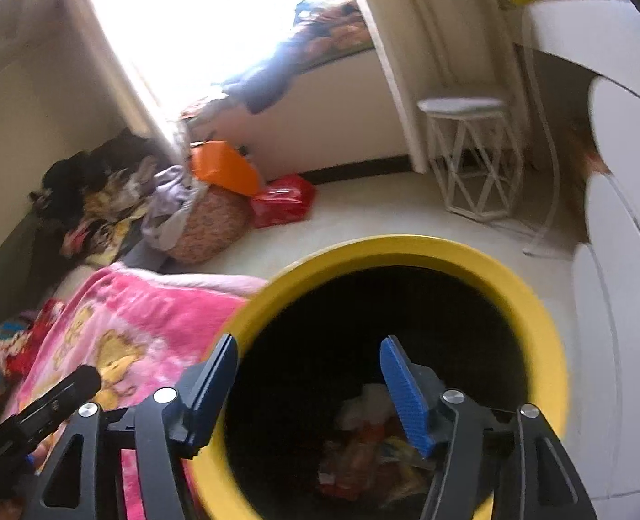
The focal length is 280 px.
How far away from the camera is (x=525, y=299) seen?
15.0cm

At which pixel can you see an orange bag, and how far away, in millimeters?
(219,166), 1359 millimeters

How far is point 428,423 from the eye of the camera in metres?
0.066

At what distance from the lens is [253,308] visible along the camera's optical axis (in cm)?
25.0

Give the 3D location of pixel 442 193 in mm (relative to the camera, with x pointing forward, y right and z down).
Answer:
(1110, 529, -292)

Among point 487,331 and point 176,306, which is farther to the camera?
point 176,306

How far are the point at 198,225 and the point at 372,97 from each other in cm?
107.1

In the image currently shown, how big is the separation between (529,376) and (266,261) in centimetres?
120.6

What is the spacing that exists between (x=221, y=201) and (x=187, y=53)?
151.7 cm

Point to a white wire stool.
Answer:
(471, 152)

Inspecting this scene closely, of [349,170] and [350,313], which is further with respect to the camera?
[349,170]

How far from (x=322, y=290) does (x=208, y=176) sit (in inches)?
51.36

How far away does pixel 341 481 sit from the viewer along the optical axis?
23.4 centimetres

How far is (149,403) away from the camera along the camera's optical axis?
0.211ft

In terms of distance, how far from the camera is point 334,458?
10.22 inches

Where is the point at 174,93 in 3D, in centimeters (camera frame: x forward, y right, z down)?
(153.7, -101.2, -119.8)

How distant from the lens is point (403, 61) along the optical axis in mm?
784

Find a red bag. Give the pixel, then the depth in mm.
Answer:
[284, 198], 1421 mm

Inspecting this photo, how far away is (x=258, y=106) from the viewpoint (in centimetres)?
129.9

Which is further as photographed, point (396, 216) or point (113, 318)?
point (396, 216)
